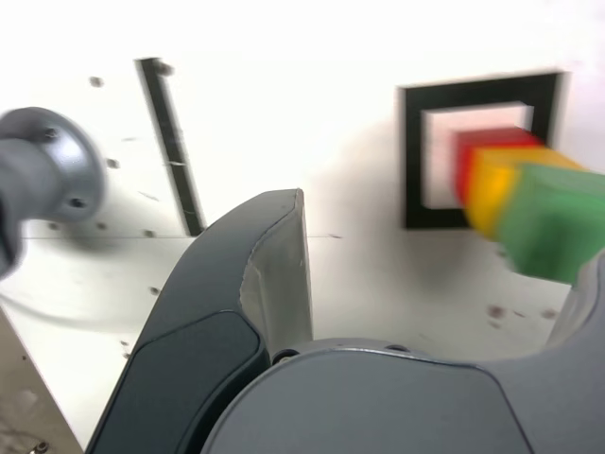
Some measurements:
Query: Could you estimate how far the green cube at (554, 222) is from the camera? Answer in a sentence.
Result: The green cube at (554, 222) is at a depth of 144 millimeters.
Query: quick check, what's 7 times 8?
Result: 7 times 8 is 56.
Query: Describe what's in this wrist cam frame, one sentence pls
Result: A dark grey gripper is over a white surface with red, yellow and green blocks by a black square outline, plus a black strip and a round grey metal base on the left.
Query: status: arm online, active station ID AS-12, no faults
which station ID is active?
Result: AS-12
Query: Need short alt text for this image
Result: Robot gripper above a white work surface with colored blocks near a black square frame.
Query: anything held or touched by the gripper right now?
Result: Nothing clearly held
